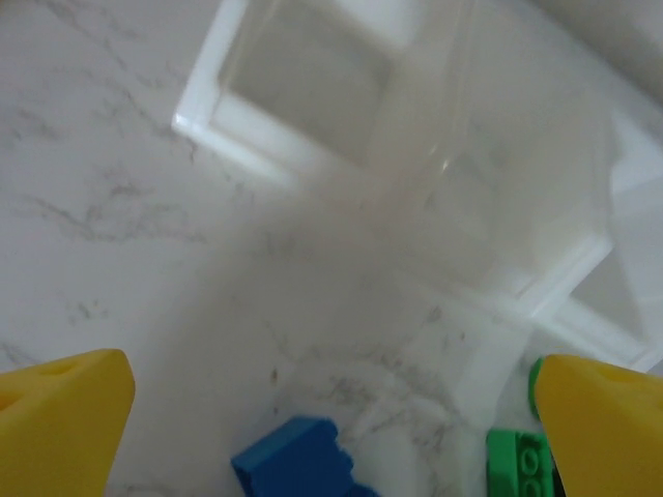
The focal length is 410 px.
The separation between the fingertips and the green lego located at (519, 471) measures twenty-one centimetres.
